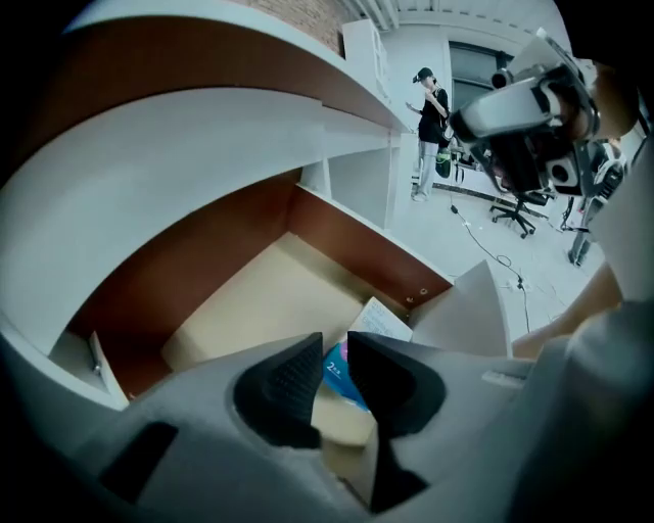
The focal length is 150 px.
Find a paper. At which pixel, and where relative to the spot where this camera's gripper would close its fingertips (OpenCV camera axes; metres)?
[386,318], offset (0.074, 0.034, 0.105)

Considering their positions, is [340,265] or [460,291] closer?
[460,291]

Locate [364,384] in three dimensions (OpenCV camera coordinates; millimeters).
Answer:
(21, 79, 81)

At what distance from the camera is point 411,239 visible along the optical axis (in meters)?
1.208

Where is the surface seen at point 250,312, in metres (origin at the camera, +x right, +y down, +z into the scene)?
(-0.108, 0.071, 0.189)

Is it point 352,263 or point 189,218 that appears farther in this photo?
point 352,263

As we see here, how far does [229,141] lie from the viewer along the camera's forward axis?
8.2 centimetres

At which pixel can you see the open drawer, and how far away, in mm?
(261, 296), 205 mm

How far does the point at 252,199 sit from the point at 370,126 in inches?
14.48

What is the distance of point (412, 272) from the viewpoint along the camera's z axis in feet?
0.691

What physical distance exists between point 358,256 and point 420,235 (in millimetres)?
1274

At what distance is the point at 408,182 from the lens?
1181 millimetres

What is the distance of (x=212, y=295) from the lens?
181mm

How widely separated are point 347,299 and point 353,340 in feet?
0.462

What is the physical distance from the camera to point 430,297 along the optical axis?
0.724ft

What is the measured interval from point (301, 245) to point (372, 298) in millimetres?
153

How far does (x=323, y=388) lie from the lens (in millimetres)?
158

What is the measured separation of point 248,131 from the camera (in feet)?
0.296

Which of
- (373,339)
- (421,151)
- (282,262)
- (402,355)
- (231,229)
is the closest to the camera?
(402,355)
